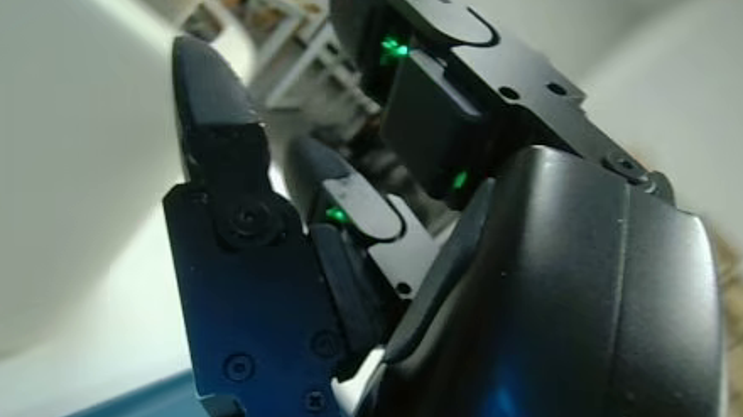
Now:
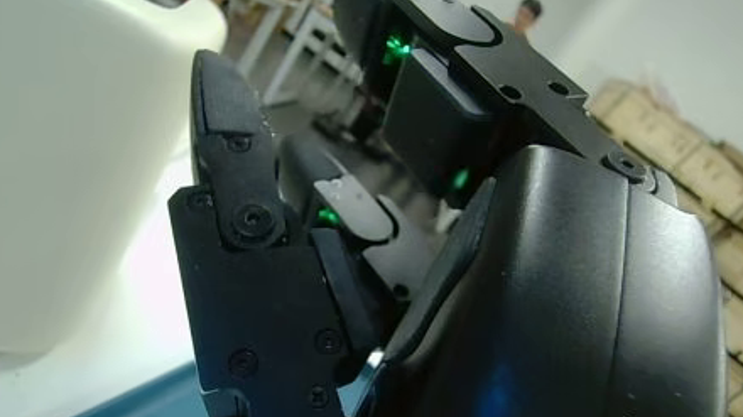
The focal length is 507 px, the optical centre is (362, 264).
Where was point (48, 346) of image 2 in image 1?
[32, 346]
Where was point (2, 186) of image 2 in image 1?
[18, 185]
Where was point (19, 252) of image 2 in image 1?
[22, 251]
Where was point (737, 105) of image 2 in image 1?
[723, 180]
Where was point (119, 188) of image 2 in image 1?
[134, 202]
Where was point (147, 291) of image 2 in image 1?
[137, 295]
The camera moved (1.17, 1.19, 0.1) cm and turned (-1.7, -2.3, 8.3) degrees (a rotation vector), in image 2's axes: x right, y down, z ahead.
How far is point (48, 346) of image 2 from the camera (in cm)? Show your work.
Match in image 1: (32, 346)
Lens distortion: small
Corrected for the turn = (32, 346) rotated by (1.7, 2.3, -8.3) degrees = (76, 373)
Parallax in x = 76 - 48 = 28 px
Pixels from centre = 76 - 362 = -286 px
Depth = (focal length · move right - pixels from centre · move ahead) / parallax = (507 · 1.17 - (-286) · 0.1) / 28 = (593.19 - (-28.6)) / 28 = 621.79 / 28 = 22.2 cm
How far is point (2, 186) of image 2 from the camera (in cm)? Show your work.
Match in image 1: (18, 185)
Lens distortion: small
Corrected for the turn = (18, 185) rotated by (1.7, 2.3, -8.3) degrees = (37, 220)
Parallax in x = 37 - 2 = 35 px
Pixels from centre = 37 - 362 = -325 px
Depth = (focal length · move right - pixels from centre · move ahead) / parallax = (507 · 1.17 - (-325) · 0.1) / 35 = (593.19 - (-32.5)) / 35 = 625.69 / 35 = 17.9 cm
